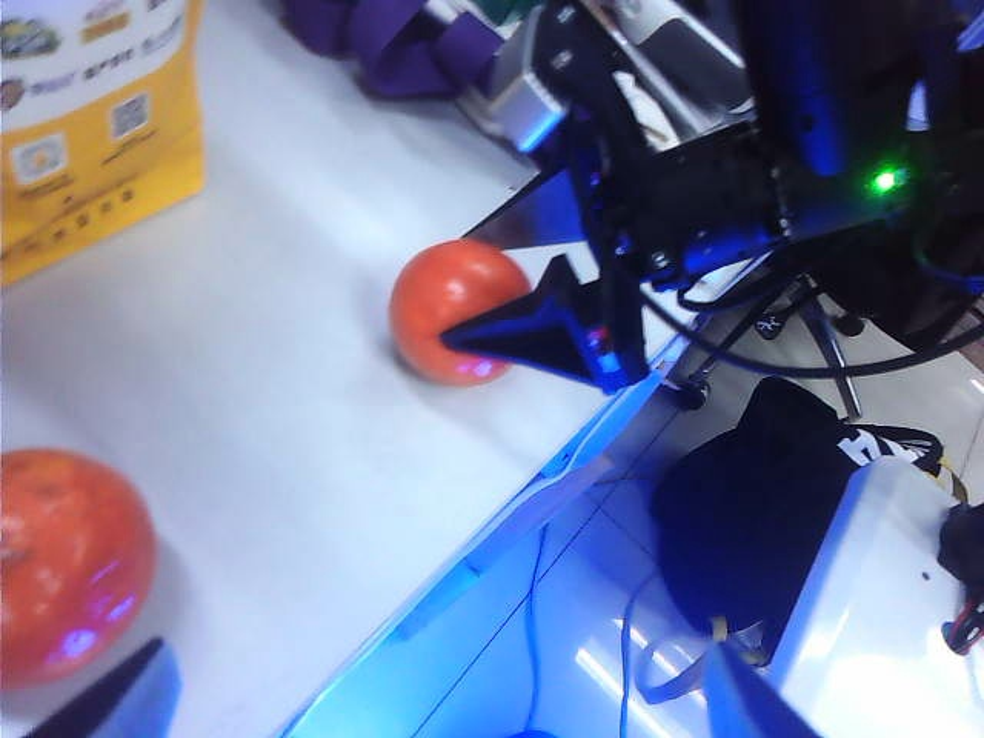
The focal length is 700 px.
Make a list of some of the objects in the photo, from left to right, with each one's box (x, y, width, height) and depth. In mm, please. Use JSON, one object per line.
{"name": "yellow paper bag", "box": [0, 0, 203, 284], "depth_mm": 284}
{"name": "purple strap", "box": [284, 0, 219, 97], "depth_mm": 476}

